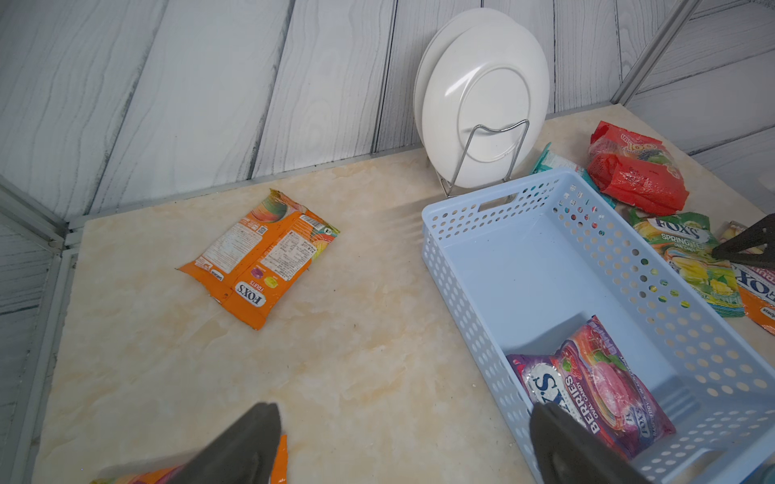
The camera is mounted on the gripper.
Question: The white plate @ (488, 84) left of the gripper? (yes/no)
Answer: No

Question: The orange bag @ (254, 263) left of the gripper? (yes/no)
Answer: Yes

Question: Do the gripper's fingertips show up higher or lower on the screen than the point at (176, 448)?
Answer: In the image, the gripper's fingertips appear higher than the point at (176, 448).

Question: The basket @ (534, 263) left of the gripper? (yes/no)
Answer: No

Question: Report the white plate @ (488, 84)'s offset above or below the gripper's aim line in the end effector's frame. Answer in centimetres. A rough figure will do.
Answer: Move the gripper 11 centimetres up.

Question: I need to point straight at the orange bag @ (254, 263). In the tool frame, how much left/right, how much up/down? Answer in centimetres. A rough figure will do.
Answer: It's 18 centimetres left and 8 centimetres down.

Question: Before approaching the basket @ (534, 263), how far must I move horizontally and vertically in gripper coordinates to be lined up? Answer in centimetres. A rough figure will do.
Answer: Shift 20 centimetres right and 10 centimetres down.

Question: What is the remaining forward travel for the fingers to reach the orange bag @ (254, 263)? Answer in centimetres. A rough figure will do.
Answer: The orange bag @ (254, 263): 24 centimetres.

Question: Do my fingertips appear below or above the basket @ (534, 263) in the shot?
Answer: The fingertips appear below the basket @ (534, 263) in the shot.

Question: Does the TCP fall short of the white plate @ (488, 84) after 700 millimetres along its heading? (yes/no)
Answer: No

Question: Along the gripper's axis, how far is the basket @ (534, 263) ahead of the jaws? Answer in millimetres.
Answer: I'd say 288 millimetres.

